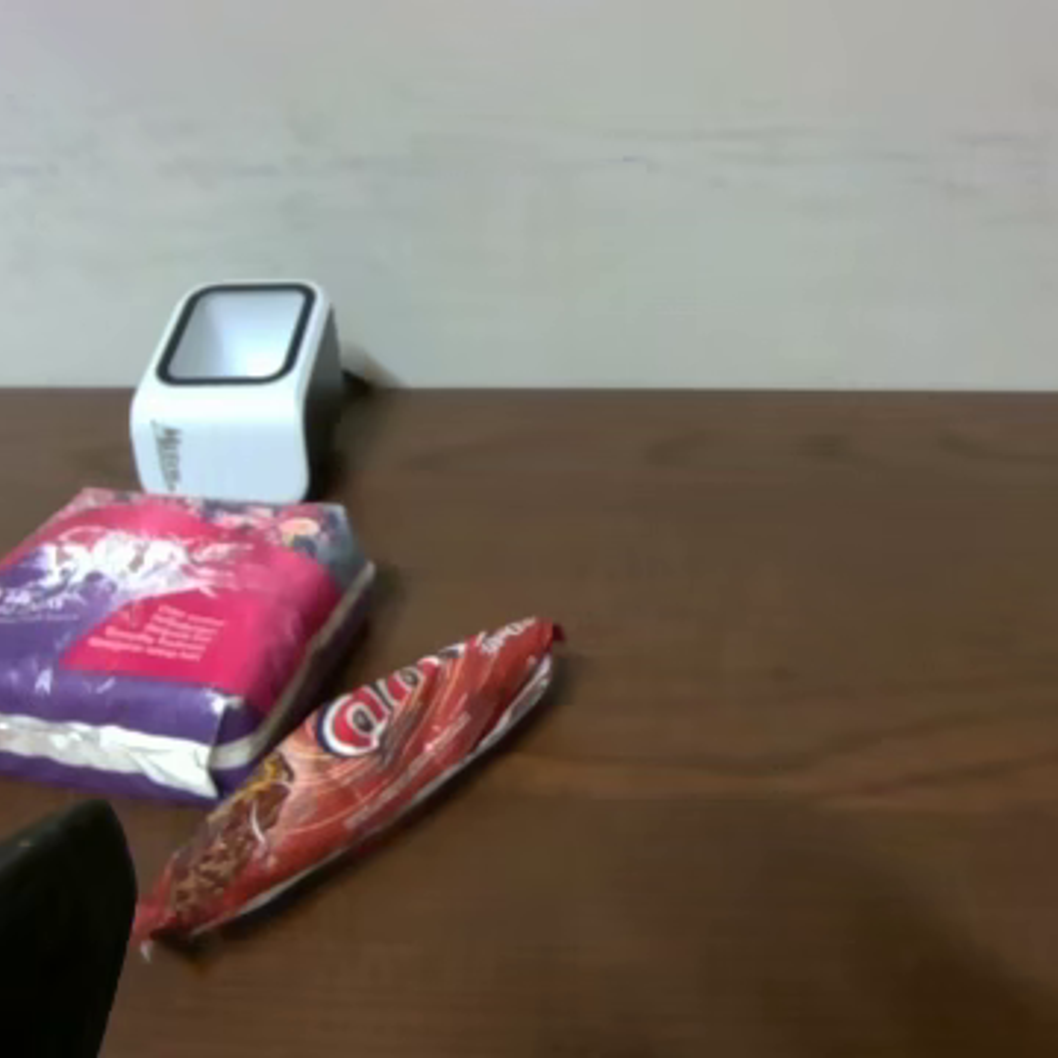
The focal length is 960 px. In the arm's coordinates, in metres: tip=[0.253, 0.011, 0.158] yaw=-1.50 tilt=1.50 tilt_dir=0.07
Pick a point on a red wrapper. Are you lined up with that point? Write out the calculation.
Red wrapper: pixel (395, 736)
Spot straight below the gripper: below the image
Gap right in the image: about -0.067 m
Gap up in the image: about 0.166 m
Image right, in the arm's axes = (cos(yaw), sin(yaw)) = (cos(-1.50), sin(-1.50)) = (0.071, -0.997)
Image up, in the arm's axes = (-sin(yaw), cos(yaw)) = (0.997, 0.071)
Move = gap right * image right + gap up * image up = -0.067 * (0.071, -0.997) + 0.166 * (0.997, 0.071) = (0.161, 0.079) m
New position = tip + move = (0.253, 0.011) + (0.161, 0.079) = (0.414, 0.090) m
Distance to move = sqrt(0.161^2 + 0.079^2) = 0.179 m
Lined up (within 0.02 m)? 0.179 >= 0.02, so no
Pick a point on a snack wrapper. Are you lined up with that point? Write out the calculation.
Snack wrapper: pixel (119, 665)
Spot straight below the gripper: below the image
Gap right in the image: about -0.152 m
Gap up in the image: about 0.172 m
Image right, in the arm's axes = (cos(yaw), sin(yaw)) = (cos(-1.50), sin(-1.50)) = (0.071, -0.997)
Image up, in the arm's axes = (-sin(yaw), cos(yaw)) = (0.997, 0.071)
Move = gap right * image right + gap up * image up = -0.152 * (0.071, -0.997) + 0.172 * (0.997, 0.071) = (0.161, 0.164) m
New position = tip + move = (0.253, 0.011) + (0.161, 0.164) = (0.414, 0.175) m
Distance to move = sqrt(0.161^2 + 0.164^2) = 0.230 m
Lined up (within 0.02 m)? 0.230 >= 0.02, so no
